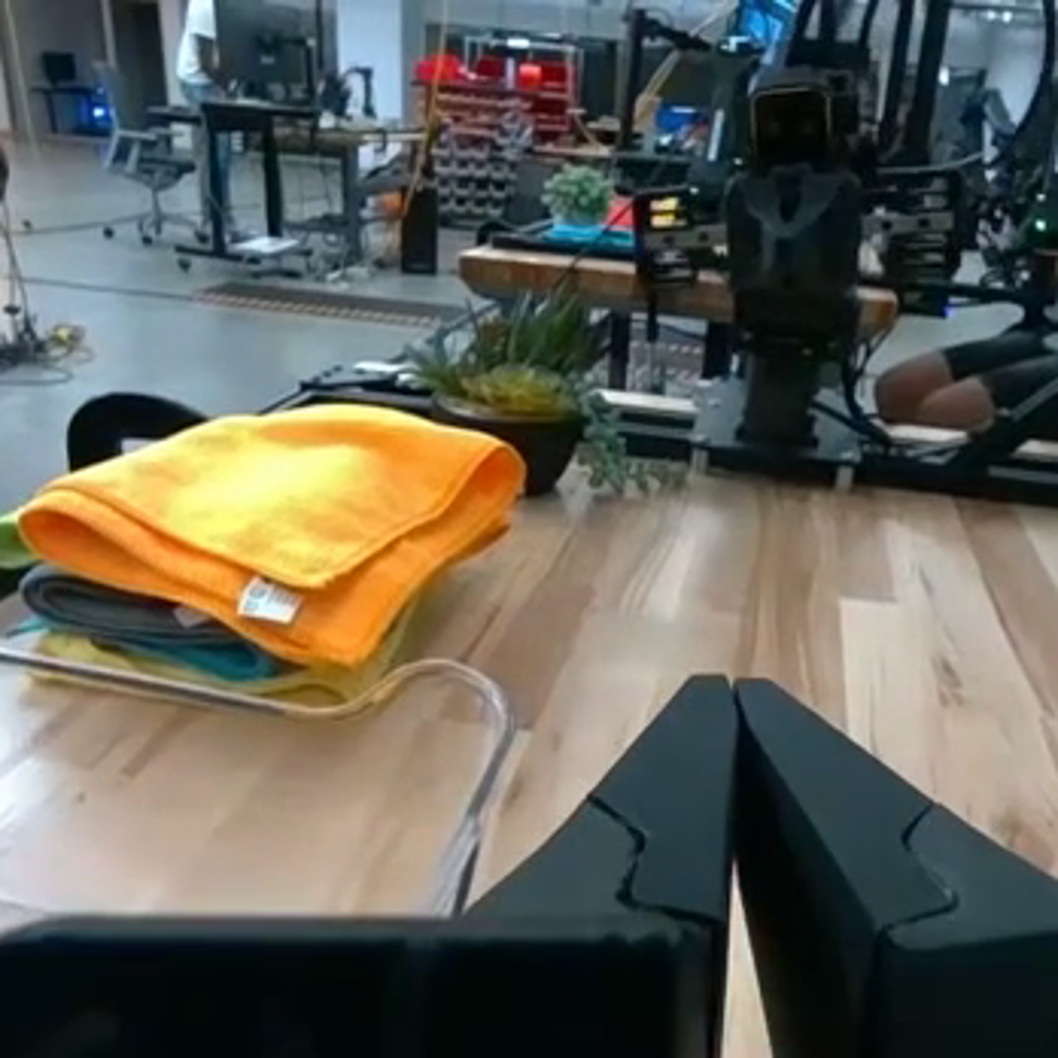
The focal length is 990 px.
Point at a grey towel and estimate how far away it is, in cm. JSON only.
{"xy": [92, 609], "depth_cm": 41.9}
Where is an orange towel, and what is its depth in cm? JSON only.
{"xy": [290, 518], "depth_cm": 42.0}
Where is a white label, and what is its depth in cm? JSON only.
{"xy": [269, 603], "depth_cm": 38.4}
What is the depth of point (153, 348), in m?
4.171
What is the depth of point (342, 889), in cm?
33.1
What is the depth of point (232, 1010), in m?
0.034
